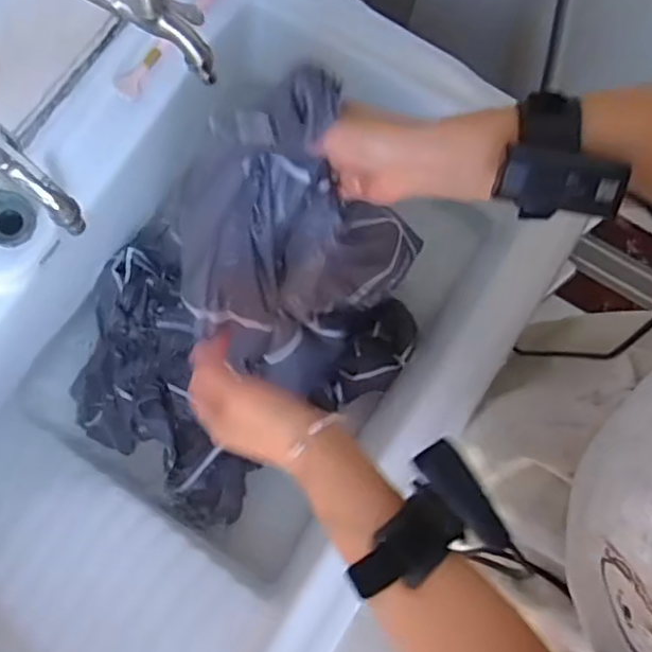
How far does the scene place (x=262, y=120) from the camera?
0.39 metres

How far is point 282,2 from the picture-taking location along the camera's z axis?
0.71 metres

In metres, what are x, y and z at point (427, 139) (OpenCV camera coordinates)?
(0.063, -0.122, 0.432)

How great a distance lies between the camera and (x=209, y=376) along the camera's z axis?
41.1 cm

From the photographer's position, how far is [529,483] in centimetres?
50.7

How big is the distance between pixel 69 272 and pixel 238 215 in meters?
0.37

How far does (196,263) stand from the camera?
0.52 meters

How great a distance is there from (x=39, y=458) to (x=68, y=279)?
8.39 inches

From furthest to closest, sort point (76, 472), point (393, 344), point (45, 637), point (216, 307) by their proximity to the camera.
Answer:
point (393, 344), point (76, 472), point (45, 637), point (216, 307)

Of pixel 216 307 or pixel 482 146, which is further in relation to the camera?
pixel 216 307

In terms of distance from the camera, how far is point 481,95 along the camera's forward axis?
716mm

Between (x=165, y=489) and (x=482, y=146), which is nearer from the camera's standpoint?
(x=482, y=146)

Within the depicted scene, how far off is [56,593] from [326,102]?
1.768 ft

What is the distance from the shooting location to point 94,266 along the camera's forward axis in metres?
0.77

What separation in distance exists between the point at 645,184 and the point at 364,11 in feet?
1.34

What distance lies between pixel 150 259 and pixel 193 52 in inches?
11.77

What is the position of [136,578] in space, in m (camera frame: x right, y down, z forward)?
(-0.196, 0.256, 0.634)

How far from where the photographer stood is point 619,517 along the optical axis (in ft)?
0.96

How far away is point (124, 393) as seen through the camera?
69.4 centimetres

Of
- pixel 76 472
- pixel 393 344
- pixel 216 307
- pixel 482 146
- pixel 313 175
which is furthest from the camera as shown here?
pixel 393 344

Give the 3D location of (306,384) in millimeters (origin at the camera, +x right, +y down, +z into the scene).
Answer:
(-26, 64, 720)

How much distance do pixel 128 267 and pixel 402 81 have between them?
1.206ft
